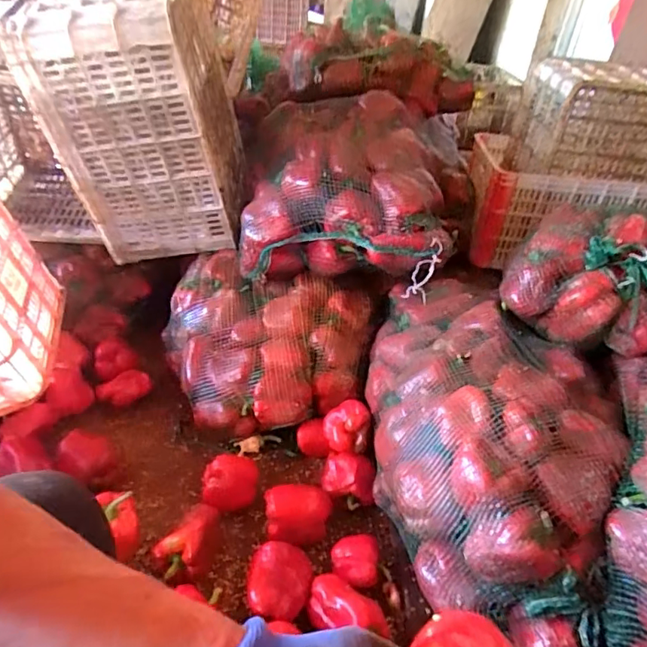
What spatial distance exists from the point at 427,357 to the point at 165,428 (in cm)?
54.9

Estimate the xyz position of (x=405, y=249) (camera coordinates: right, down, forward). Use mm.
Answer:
(158, -142, 1018)

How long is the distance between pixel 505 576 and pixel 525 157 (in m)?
1.306

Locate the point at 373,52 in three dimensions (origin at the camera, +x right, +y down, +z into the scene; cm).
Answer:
(13.1, -71.1, 140.3)

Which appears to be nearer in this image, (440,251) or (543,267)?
(543,267)

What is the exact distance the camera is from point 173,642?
10.74 inches

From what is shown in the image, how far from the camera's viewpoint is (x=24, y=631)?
0.860ft

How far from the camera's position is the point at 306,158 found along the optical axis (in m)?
1.071

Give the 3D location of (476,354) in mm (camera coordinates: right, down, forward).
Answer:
(253, 51, 869)

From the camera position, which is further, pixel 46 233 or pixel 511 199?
pixel 511 199

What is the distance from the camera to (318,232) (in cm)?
103.8

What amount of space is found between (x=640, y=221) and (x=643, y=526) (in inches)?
21.62

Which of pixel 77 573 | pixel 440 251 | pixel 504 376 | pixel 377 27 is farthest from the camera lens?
pixel 377 27

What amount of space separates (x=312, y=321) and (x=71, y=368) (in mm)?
519

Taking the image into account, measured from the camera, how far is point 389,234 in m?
1.016

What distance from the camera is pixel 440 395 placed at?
818 mm

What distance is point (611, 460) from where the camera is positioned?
2.374ft

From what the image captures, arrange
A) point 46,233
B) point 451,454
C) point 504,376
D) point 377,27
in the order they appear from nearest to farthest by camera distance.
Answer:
point 451,454 < point 504,376 < point 46,233 < point 377,27

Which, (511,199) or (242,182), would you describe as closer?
(242,182)

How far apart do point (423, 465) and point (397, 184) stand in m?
0.553

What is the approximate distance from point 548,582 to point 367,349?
1.700 ft

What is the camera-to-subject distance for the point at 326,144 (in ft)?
3.604

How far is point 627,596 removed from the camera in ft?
2.076
